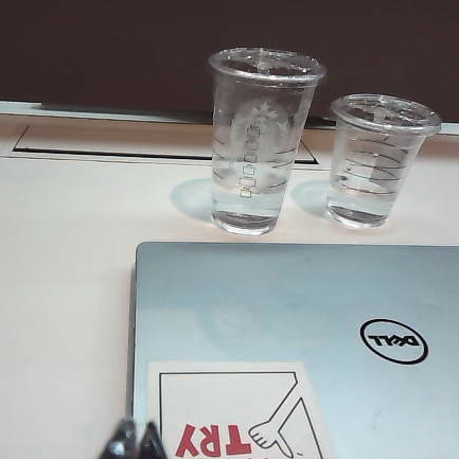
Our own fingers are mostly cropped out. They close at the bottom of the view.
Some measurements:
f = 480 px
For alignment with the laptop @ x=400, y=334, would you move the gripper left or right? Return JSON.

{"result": "right"}

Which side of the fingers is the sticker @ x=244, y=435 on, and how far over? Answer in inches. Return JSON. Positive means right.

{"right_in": 1.5}

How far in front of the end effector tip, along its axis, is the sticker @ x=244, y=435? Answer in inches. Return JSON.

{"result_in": 3.9}

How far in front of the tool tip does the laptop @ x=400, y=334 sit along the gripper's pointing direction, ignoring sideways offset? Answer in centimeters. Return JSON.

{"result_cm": 17.9}

